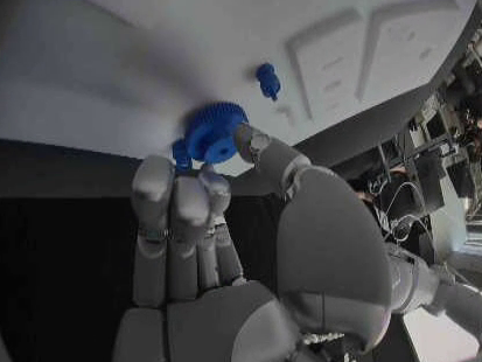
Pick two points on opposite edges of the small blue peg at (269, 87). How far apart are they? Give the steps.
Physical size ≈ 2.3 cm
Edges: (262, 65), (275, 101)
Size in pixels = √((275 − 262)² + (101 − 65)²) = 38 px
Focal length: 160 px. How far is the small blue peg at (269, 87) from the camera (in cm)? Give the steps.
Depth = focal length × physical size / size in pixels = 160 × 2.3 / 38 = 9.7 cm
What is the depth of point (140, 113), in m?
0.095
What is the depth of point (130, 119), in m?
0.094
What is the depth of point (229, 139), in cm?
12.7
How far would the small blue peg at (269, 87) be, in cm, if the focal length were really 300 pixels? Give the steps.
Depth = focal length × physical size / size in pixels = 300 × 2.3 / 38 = 18.2 cm
